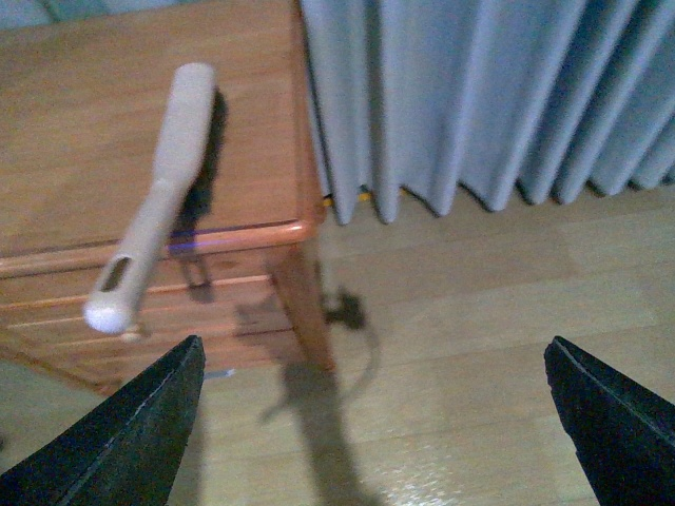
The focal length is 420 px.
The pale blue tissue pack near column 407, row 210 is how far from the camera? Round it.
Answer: No pale blue tissue pack in view, so I can't say.
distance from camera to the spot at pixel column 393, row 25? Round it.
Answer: 56 cm
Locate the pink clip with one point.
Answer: I don't see a pink clip.
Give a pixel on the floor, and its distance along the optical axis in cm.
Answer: column 474, row 316, 74 cm
